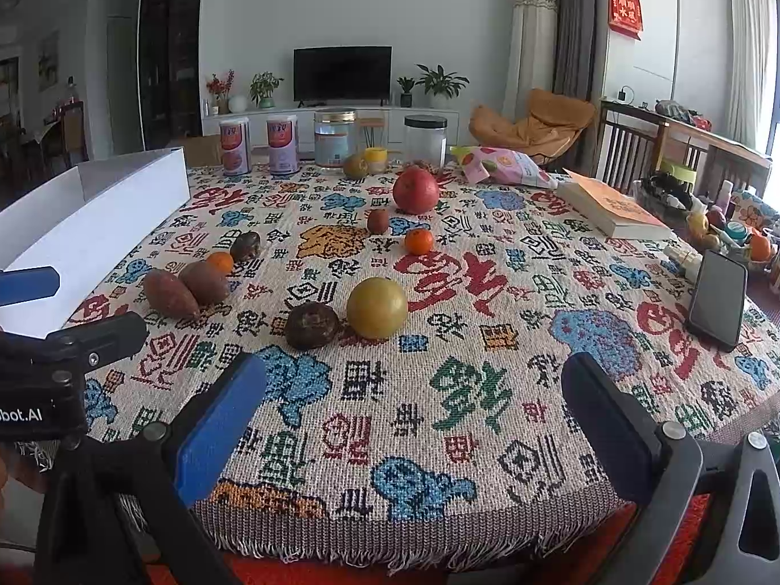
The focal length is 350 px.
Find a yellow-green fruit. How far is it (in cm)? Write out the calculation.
Position in the image: (376, 308)
Opposite edges: (377, 277), (377, 339)
Span in pixels = 339 − 277 = 62 px
True span ≈ 5.0 cm
Depth = focal length × true span / span in pixels = 350 × 5.0 / 62 = 28.2 cm
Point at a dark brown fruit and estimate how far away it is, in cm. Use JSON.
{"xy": [312, 323], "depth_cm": 26.7}
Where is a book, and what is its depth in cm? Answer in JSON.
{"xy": [603, 205], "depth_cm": 51.0}
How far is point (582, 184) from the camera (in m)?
0.586
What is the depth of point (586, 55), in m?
2.108
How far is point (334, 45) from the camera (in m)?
2.655
